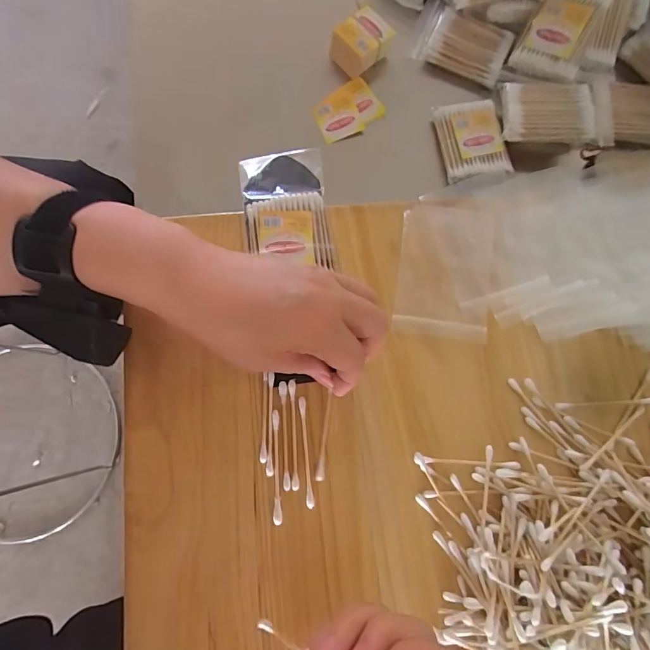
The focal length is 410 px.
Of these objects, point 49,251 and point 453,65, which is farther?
point 453,65

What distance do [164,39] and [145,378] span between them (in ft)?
5.071

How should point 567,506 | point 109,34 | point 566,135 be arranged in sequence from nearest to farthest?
point 567,506 < point 566,135 < point 109,34

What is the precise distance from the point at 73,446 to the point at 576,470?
0.796 meters

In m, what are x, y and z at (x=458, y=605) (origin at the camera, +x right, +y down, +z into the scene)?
(0.083, 0.173, 0.256)

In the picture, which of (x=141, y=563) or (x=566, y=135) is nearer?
(x=141, y=563)

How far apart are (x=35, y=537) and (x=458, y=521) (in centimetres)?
78.6

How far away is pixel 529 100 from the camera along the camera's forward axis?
368 millimetres

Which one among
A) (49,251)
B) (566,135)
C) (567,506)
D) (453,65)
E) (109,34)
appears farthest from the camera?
(109,34)

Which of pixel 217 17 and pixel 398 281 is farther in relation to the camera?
pixel 217 17

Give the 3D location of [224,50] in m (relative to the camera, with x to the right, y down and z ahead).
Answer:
(-0.359, -0.978, 1.474)

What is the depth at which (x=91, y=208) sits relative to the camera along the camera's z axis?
0.235m

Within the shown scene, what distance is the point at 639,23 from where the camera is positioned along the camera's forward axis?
0.389 m

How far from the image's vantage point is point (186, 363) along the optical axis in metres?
0.292

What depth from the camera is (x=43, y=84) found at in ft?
3.031

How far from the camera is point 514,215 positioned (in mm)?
322

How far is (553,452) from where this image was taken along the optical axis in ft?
0.940

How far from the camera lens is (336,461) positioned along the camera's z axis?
28.4cm

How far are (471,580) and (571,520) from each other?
0.240ft

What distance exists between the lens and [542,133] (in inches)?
14.42

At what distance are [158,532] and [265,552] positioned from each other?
0.235 ft

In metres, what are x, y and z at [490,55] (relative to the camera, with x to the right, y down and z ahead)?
(0.156, -0.254, 0.390)

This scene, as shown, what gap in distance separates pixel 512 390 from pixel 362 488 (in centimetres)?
12.6
